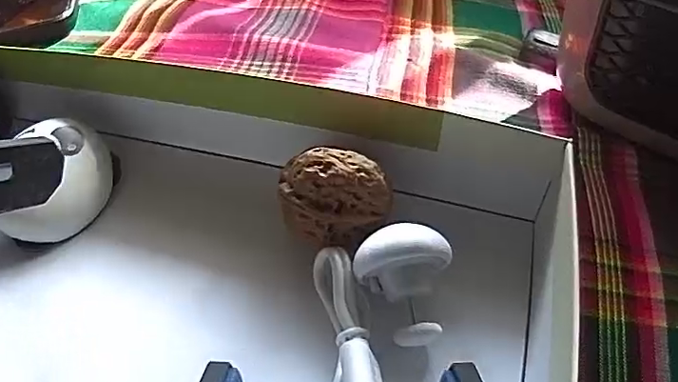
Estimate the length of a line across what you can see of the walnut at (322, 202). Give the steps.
Real span ~ 3.0 cm
Opposite edges: (289, 228), (376, 161)
Span in the image = sqrt((376 - 289)**2 + (228 - 161)**2) = 110 px
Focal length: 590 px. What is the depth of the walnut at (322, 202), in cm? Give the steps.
Distance = focal length * real span / span in the image = 590 * 3.0 / 110 = 16.1 cm
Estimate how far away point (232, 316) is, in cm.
15.5
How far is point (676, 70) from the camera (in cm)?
17.6
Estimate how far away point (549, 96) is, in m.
0.229
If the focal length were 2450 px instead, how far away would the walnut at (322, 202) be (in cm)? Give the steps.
Distance = focal length * real span / span in the image = 2450 * 3.0 / 110 = 66.8 cm
